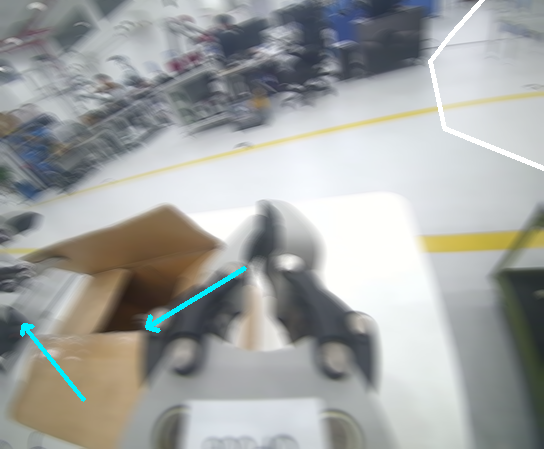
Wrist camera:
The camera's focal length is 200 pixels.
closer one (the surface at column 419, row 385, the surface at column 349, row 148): The surface at column 419, row 385.
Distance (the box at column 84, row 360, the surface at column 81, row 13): 782.8 centimeters.
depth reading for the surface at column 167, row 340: 6.2 centimeters.
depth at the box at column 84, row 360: 24.1 centimeters.
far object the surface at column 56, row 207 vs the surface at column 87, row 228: The surface at column 56, row 207.
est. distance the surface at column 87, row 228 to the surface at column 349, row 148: 316.9 centimeters.
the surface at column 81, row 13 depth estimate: 431.0 centimeters.
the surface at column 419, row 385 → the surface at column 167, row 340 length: 34.8 centimeters.
